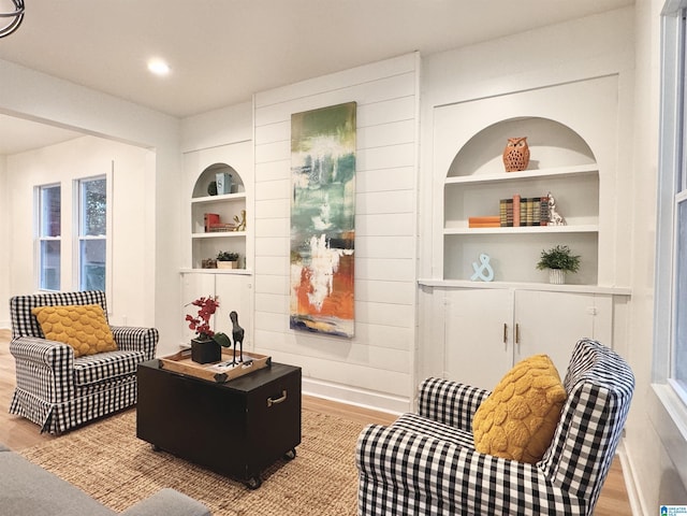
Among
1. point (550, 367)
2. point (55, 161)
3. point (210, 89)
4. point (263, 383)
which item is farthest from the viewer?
point (55, 161)

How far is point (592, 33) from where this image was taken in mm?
2543

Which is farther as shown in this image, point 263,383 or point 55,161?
point 55,161

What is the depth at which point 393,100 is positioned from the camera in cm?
312

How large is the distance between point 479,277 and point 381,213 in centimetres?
89

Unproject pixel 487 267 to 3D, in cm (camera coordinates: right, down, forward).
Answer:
(108, 7, 300)

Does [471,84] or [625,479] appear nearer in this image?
[625,479]

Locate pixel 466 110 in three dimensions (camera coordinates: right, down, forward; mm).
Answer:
(897, -1077, 2938)

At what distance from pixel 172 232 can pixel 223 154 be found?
1.08 meters

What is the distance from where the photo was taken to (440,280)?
3021 millimetres

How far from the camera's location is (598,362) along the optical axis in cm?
132

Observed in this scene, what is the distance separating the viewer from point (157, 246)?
434 cm

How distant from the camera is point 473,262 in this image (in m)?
3.12

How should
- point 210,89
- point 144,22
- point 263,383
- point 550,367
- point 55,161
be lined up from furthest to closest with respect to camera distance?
point 55,161 → point 210,89 → point 144,22 → point 263,383 → point 550,367

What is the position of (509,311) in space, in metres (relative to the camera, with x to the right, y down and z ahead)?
(1.14, 0.37, 2.77)

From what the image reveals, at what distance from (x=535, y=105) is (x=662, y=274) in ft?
5.26

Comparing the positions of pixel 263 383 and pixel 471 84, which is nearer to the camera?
pixel 263 383

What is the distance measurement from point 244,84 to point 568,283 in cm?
312

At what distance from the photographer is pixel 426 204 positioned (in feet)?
10.1

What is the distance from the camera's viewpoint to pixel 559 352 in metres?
2.63

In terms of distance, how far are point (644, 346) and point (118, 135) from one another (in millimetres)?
4476

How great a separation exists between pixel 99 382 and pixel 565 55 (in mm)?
3849

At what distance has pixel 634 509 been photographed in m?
1.92
